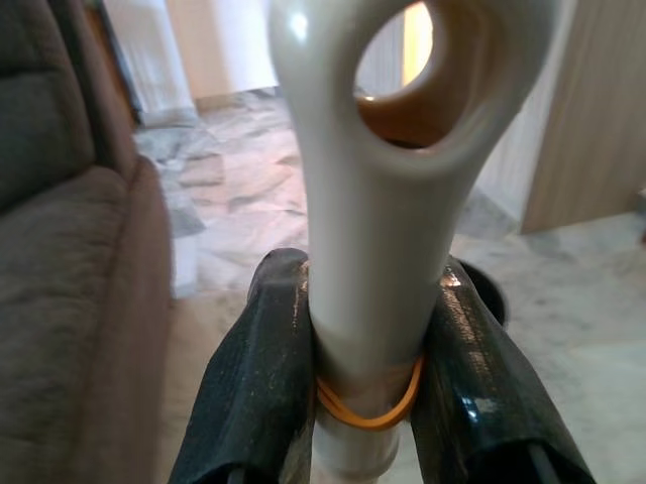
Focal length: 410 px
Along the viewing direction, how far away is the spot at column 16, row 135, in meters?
around 0.811 m

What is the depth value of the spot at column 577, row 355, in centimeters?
around 94.3 cm

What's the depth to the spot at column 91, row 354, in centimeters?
around 47.9 cm

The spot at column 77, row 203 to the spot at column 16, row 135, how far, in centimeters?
around 18.1 cm

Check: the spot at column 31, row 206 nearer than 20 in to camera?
no

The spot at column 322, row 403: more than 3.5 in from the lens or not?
no

